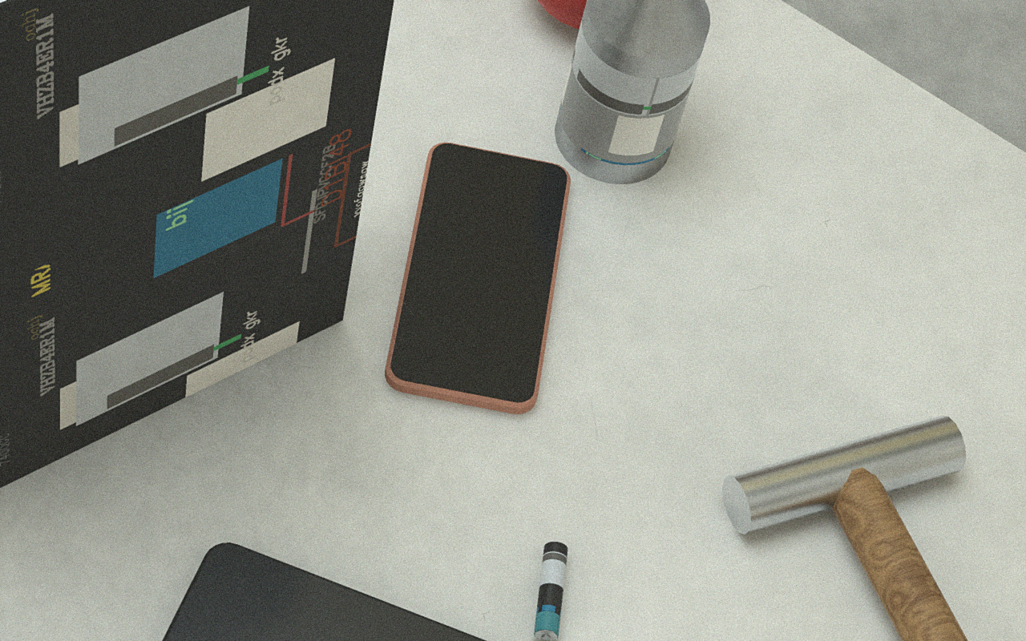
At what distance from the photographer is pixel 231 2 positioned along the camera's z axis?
897mm

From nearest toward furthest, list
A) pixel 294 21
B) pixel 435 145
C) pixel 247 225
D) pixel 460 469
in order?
pixel 294 21, pixel 247 225, pixel 460 469, pixel 435 145

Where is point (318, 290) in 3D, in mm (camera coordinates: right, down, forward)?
(-86, -13, 1100)

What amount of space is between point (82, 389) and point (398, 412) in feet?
0.488

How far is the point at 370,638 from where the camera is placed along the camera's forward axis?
1036mm

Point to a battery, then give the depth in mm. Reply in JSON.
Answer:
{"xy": [551, 591], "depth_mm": 1059}

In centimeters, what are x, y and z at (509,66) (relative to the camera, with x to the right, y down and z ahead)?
(-0.2, -12.7, 124.2)

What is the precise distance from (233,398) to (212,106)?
0.661 feet

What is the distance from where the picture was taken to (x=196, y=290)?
3.398 feet

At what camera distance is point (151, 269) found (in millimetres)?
1001

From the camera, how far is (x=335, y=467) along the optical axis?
1091mm

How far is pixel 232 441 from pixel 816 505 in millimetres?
260

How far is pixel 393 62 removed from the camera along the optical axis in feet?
4.041

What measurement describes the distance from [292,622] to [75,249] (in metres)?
0.189

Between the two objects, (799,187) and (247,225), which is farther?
(799,187)

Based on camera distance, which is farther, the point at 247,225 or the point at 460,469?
the point at 460,469

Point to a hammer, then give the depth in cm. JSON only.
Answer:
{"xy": [864, 511], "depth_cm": 109.0}

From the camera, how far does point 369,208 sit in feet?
3.860

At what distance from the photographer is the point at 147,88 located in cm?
90.5
